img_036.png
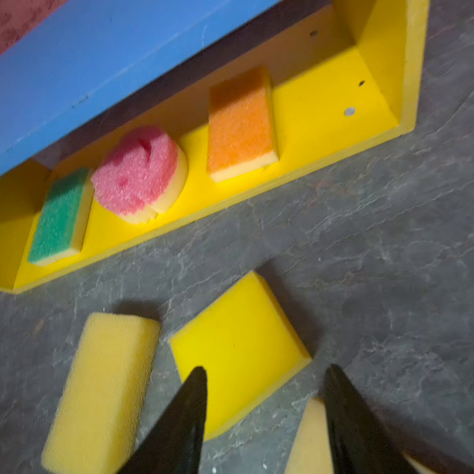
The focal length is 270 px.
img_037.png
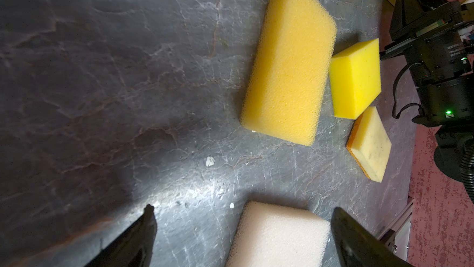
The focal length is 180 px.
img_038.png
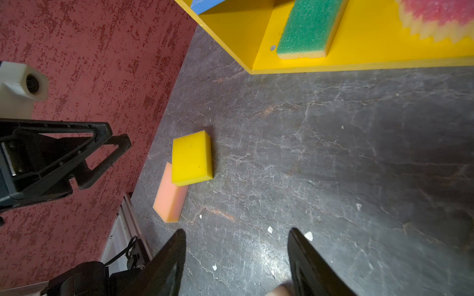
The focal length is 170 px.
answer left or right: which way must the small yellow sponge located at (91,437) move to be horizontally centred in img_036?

right

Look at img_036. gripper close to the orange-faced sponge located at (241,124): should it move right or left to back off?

right

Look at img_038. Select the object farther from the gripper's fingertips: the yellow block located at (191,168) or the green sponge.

green sponge

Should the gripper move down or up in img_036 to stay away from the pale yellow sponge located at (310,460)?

up

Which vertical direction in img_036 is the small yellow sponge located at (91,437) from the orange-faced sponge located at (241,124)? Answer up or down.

down

